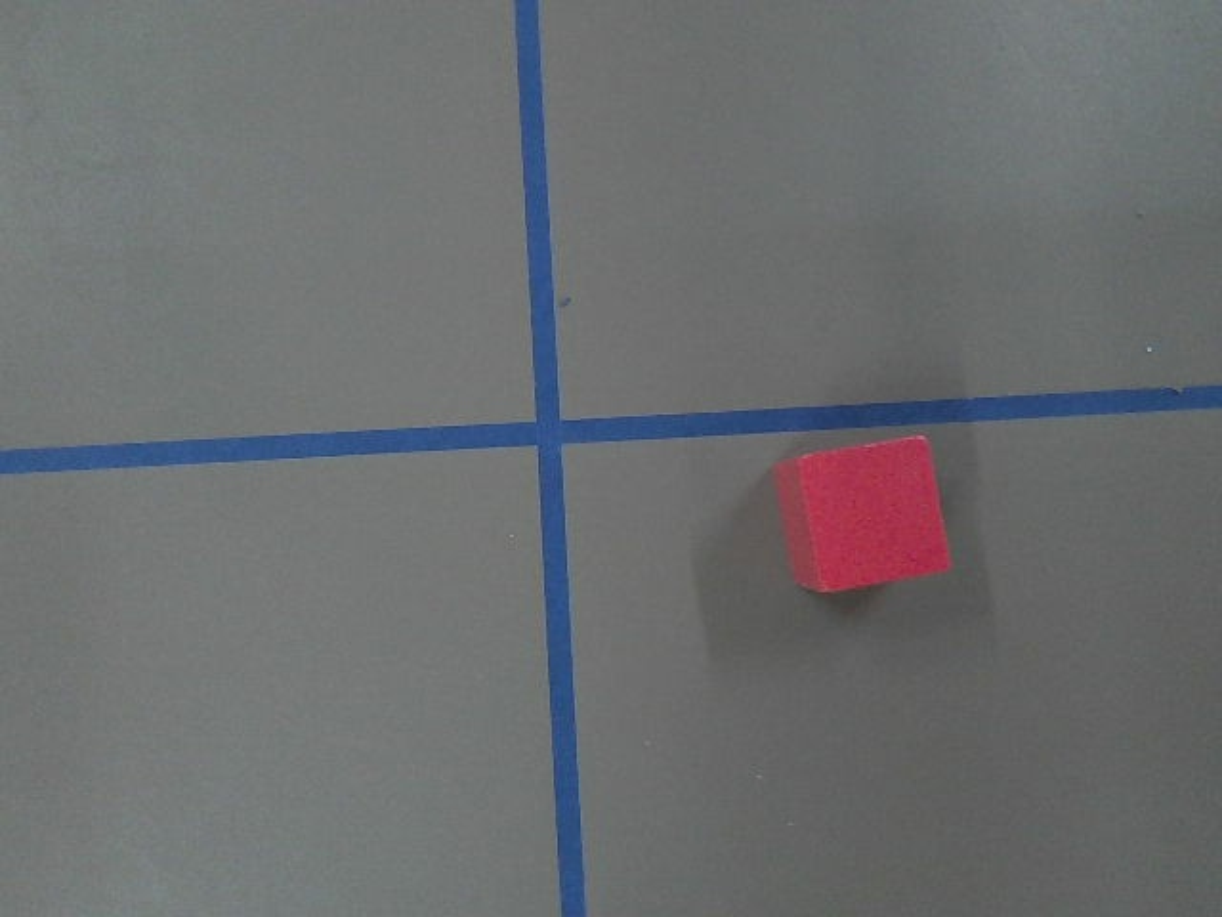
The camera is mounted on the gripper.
**Question:** Teleop here, how wide is the red block at column 860, row 505 so I can set the jaws? Use cm. Leave out the unit.
**Answer:** 5.9

**Question:** How far does the camera sit from the red block at column 860, row 505? Use cm. Leave out the unit.
**Answer:** 32.5

